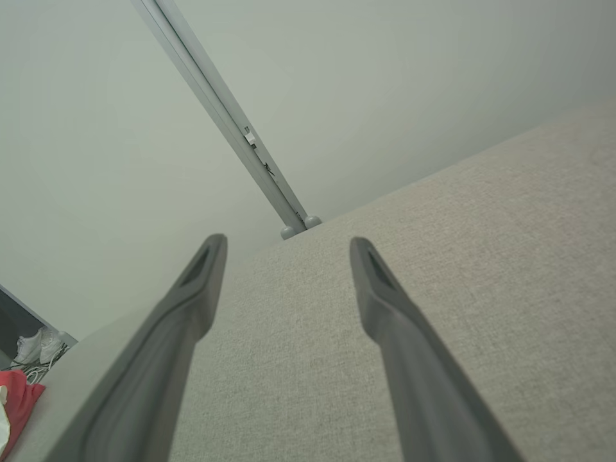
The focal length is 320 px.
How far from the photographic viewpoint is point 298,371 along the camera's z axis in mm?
260

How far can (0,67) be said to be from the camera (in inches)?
24.32

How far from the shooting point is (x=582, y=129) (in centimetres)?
34.3

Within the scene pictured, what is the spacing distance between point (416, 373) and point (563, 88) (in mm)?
762

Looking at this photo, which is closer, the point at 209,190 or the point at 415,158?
the point at 415,158

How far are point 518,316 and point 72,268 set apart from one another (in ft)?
3.707

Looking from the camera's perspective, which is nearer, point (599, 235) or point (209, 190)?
point (599, 235)

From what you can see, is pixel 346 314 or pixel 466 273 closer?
pixel 466 273

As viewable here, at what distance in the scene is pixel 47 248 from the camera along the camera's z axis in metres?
0.890

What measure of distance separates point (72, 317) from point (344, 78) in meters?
1.183

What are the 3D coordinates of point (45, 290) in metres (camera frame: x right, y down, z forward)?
(-0.883, 0.200, 0.994)

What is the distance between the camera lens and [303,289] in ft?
1.134

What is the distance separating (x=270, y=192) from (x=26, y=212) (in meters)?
0.704

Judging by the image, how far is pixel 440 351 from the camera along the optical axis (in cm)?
6.9

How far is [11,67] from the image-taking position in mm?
618

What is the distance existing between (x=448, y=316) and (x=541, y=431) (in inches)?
3.35

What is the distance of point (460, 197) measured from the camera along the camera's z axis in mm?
348

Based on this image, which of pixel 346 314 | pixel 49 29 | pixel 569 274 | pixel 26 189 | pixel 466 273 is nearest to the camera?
pixel 569 274

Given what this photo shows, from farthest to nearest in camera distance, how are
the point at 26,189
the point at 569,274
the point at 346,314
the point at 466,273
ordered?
1. the point at 26,189
2. the point at 346,314
3. the point at 466,273
4. the point at 569,274

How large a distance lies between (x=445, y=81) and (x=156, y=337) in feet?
2.241

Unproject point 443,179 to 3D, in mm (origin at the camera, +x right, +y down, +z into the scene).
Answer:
(170, -66, 404)

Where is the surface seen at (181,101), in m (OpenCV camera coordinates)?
(-0.266, -0.273, 0.643)

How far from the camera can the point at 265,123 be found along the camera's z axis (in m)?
0.664
